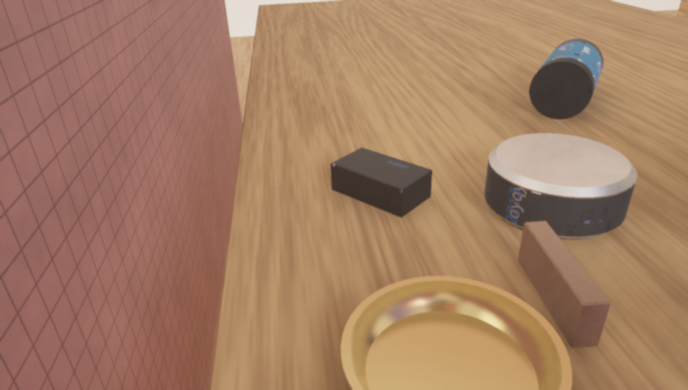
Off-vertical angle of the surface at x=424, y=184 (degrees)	0
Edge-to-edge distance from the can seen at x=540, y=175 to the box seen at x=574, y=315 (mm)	20
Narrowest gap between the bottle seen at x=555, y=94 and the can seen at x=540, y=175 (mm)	119
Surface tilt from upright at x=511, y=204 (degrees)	0
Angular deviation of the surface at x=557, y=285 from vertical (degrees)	0
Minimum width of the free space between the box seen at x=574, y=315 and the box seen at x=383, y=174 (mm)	76
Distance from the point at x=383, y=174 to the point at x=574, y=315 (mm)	147
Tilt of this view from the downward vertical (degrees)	61
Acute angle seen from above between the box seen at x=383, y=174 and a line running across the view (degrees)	41
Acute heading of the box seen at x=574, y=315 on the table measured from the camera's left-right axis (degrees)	86
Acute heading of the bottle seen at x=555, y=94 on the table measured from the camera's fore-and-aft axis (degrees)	30
